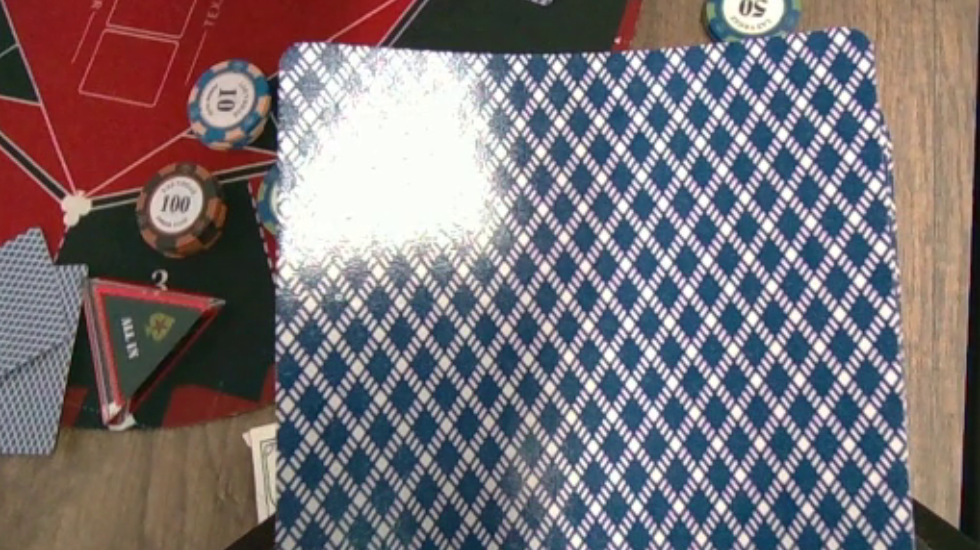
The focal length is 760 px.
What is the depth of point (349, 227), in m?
0.073
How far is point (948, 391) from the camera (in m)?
0.283
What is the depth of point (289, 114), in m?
0.074
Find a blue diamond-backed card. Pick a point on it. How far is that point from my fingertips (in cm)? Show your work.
Where the fingertips would meet: at (599, 523), depth ≈ 9.5 cm
Blue diamond-backed card: at (593, 433), depth ≈ 7.2 cm
Forward = object depth − fingertip depth = 7.2 − 9.5 = -2.3 cm
Right of the fingertips ≈ -0.1 cm
Down from the fingertips ≈ -1.7 cm
Total distance = √(forward² + right² + down²) = √((-2.3)² + (-0.1)² + (-1.7)²) = 2.9 cm
